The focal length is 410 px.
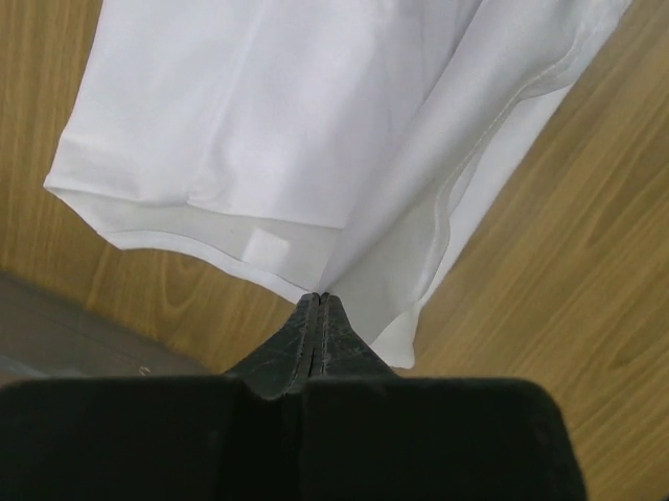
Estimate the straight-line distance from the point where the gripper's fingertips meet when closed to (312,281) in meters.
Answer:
0.114

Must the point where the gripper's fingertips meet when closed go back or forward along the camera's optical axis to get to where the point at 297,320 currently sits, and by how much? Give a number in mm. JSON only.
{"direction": "back", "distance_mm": 36}

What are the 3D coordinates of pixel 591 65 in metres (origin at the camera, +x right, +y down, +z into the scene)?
(0.125, -0.094, 0.199)

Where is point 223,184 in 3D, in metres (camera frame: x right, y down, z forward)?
(-0.068, -0.043, 0.244)

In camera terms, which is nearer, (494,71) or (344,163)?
(494,71)

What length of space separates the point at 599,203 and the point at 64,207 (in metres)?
0.325

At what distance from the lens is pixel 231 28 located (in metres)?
0.210

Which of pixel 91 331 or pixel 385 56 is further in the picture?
pixel 91 331

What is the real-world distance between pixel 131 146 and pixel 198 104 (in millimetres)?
50

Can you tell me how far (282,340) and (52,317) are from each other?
28.2 centimetres

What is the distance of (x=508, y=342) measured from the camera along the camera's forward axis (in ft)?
0.873

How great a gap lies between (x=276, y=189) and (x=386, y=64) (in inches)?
3.58

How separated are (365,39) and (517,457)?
21.5 cm

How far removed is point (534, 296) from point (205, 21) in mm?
244

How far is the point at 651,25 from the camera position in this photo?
0.626ft

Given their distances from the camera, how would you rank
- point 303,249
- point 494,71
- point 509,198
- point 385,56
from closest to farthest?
1. point 494,71
2. point 385,56
3. point 509,198
4. point 303,249

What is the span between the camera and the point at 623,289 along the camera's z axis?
0.800ft

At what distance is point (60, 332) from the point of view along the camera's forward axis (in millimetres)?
303

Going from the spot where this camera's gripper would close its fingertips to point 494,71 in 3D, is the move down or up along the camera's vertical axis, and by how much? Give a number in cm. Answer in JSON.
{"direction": "up", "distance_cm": 8.6}

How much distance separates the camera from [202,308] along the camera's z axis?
28.1 centimetres

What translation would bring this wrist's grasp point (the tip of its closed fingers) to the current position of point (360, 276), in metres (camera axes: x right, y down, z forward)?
(0.016, -0.007, 0.039)

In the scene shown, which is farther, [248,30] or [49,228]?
[49,228]

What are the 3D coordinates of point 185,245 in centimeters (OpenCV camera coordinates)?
(-9.8, -0.7, 26.3)

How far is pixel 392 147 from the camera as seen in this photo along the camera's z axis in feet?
0.738

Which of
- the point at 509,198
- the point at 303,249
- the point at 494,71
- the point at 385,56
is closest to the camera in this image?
the point at 494,71

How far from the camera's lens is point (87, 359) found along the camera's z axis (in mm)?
311

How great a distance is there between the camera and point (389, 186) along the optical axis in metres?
0.164
